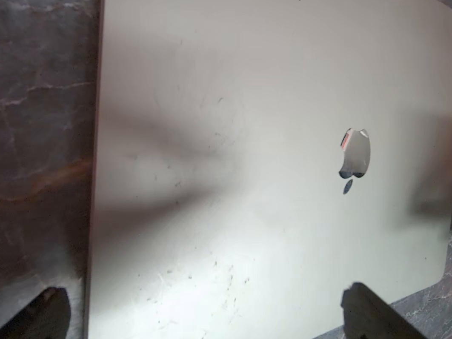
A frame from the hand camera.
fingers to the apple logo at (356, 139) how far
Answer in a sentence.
The Euclidean distance from the gripper fingertips to the apple logo at (356, 139) is 13.3 centimeters.
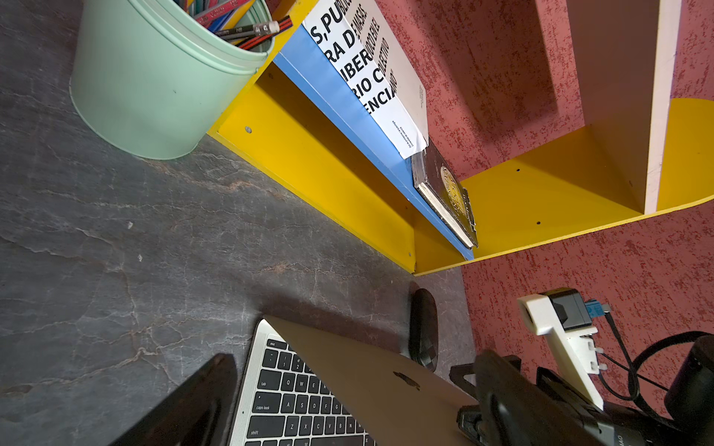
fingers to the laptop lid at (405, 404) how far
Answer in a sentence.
The Euclidean distance from the gripper fingertips to the laptop lid at (405, 404) is 17.1 centimeters.
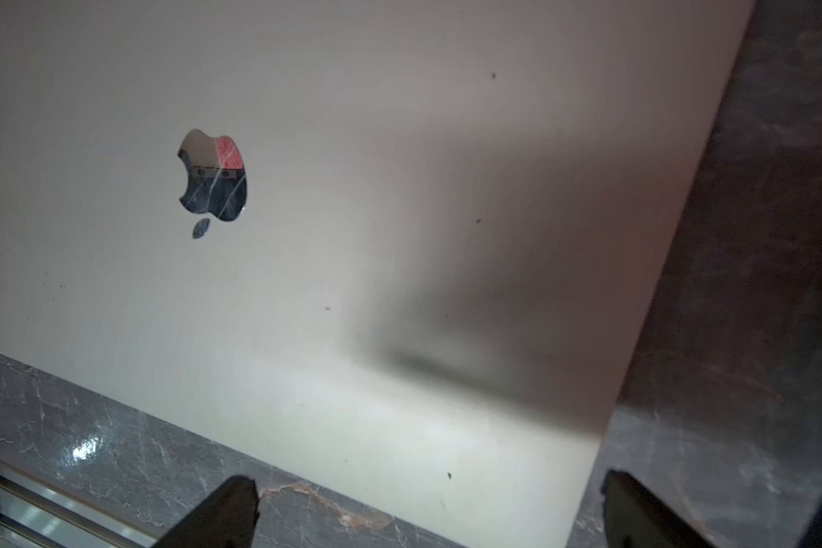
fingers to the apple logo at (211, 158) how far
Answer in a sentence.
The Euclidean distance from the gripper fingertips to the apple logo at (211, 158) is 13.1 centimeters.
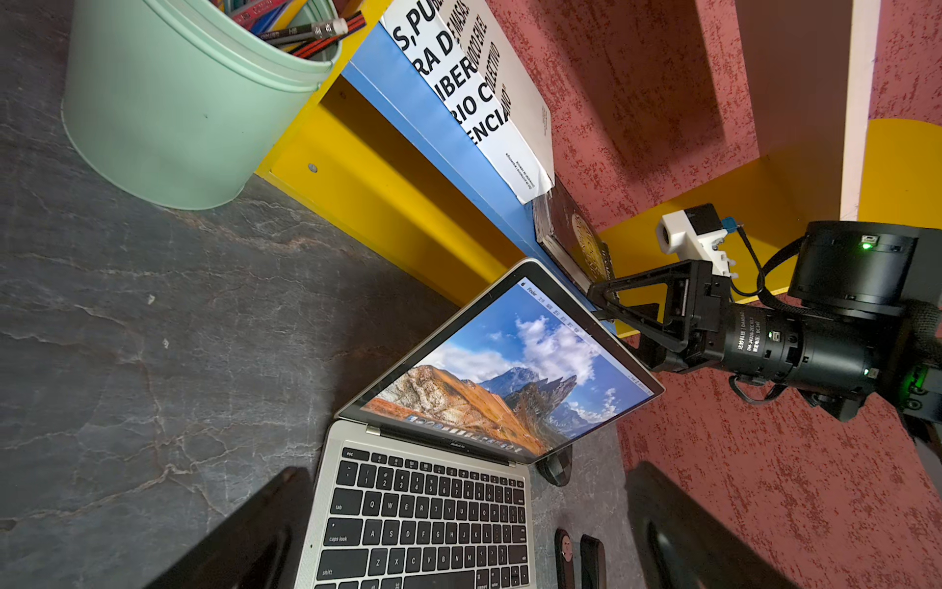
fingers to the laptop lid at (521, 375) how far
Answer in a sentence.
The Euclidean distance from the gripper fingertips to the laptop lid at (521, 375) is 20.6 centimeters.
